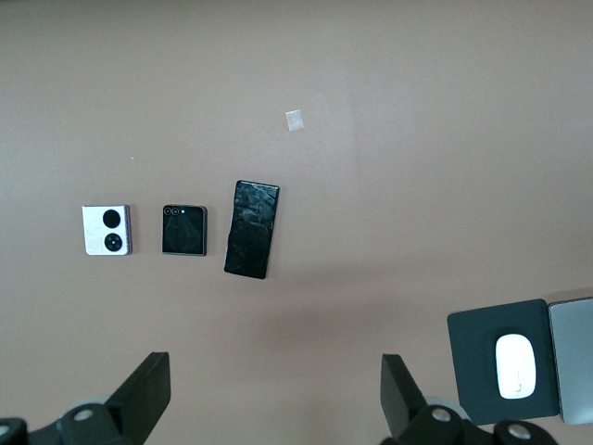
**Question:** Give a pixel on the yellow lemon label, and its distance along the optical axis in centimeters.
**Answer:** Yellow lemon label not visible

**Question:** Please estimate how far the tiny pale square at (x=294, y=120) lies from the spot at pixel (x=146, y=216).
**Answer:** 30 cm

